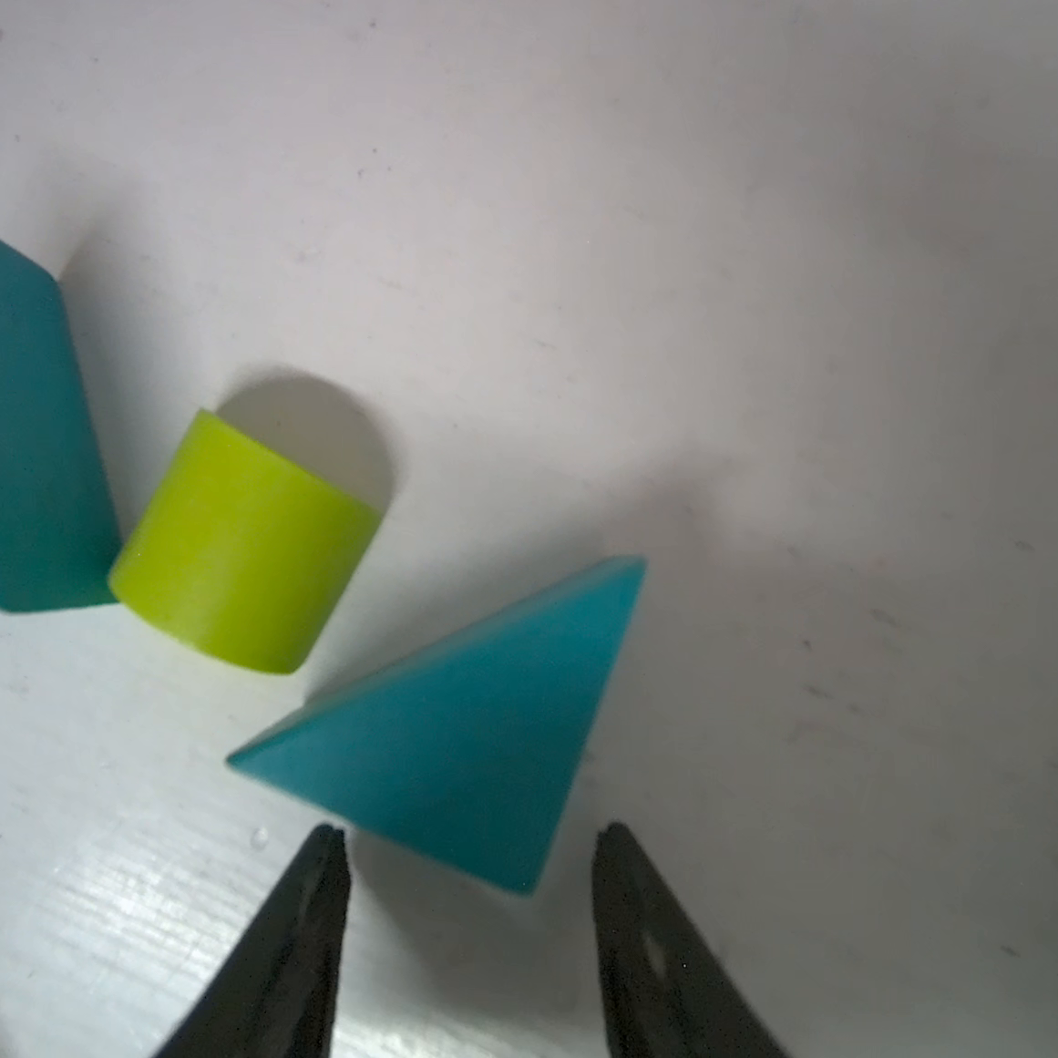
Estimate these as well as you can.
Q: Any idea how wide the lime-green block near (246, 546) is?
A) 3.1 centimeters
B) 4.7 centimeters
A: A
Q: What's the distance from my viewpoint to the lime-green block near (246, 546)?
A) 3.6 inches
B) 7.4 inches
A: A
